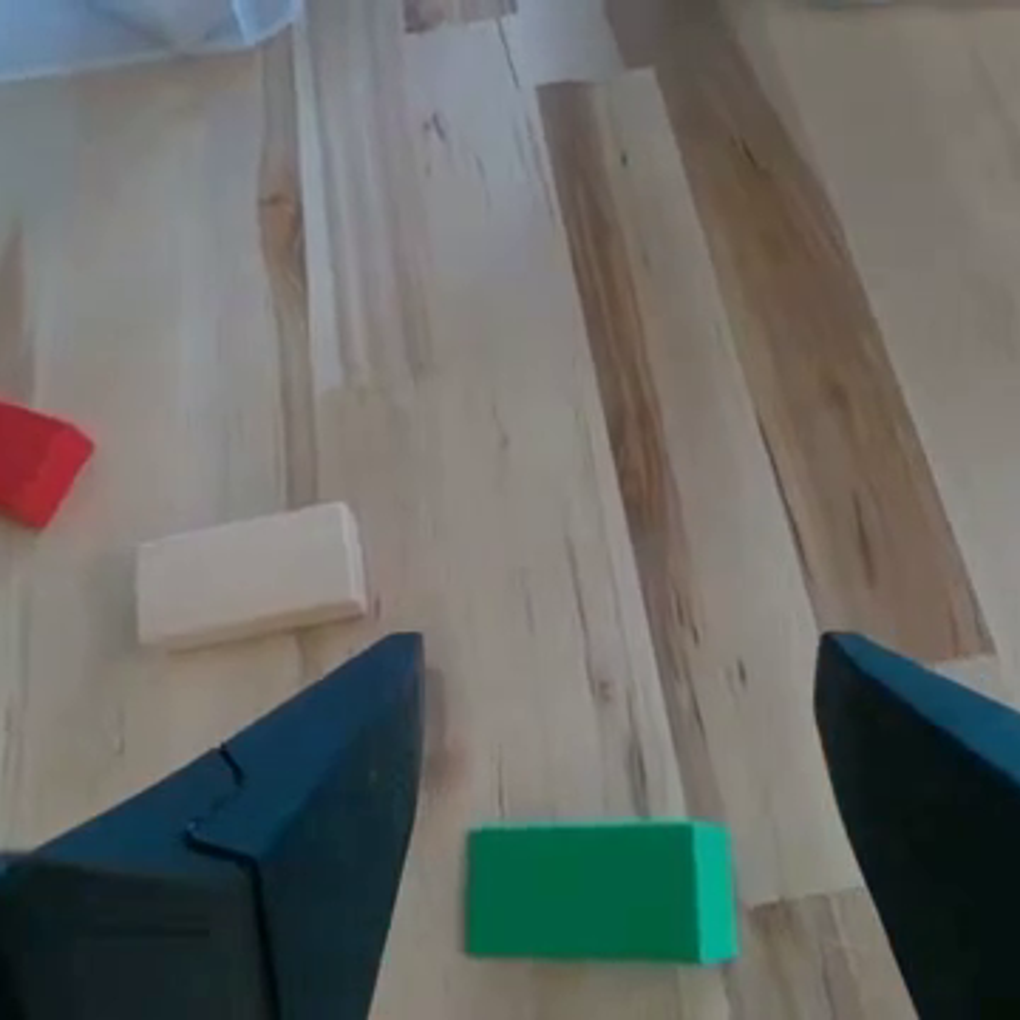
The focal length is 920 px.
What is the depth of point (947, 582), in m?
0.249
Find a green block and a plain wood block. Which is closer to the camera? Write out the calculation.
Green block: at (593, 891), depth ~ 21.2 cm
Plain wood block: at (259, 576), depth ~ 25.3 cm
Comparison: 21.2 < 25.3
Closer to the camera: green block
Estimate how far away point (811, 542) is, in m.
0.257
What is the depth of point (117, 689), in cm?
25.8
